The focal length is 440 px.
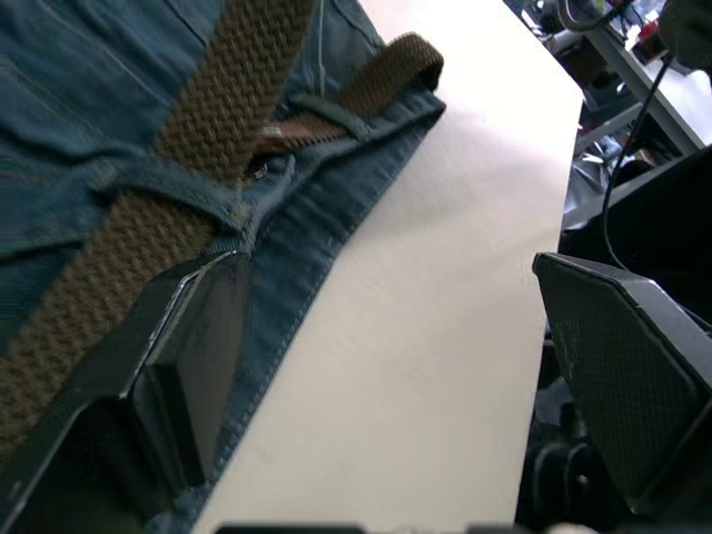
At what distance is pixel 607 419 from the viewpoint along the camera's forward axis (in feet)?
0.241

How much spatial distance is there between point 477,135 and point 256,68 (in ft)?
0.886

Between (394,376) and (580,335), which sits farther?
(394,376)

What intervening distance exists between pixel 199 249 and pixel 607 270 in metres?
0.141

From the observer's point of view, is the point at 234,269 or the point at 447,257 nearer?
the point at 234,269

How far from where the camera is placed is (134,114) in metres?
0.199

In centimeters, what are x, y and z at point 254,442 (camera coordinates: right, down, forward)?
(-4.0, 7.2, 17.6)

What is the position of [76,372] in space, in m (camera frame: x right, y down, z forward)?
(-0.037, 0.014, 0.057)

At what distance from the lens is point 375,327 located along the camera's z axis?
9.24 inches

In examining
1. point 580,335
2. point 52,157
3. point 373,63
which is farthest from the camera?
point 373,63

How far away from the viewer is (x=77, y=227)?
15.9 cm

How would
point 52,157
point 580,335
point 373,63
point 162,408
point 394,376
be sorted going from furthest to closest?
point 373,63 → point 394,376 → point 52,157 → point 580,335 → point 162,408

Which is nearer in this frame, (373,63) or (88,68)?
(88,68)

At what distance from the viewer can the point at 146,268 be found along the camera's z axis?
0.159 meters

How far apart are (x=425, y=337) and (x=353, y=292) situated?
51 mm

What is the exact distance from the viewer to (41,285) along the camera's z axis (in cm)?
14.8

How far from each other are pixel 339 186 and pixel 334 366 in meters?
0.102

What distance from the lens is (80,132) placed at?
7.16 inches

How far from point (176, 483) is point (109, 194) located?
13.9 centimetres

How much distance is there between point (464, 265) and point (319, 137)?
0.444 feet

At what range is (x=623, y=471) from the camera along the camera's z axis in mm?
70

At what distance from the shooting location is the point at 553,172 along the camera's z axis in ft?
1.486

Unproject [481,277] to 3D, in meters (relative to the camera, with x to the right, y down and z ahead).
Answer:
(0.089, 0.009, 0.305)
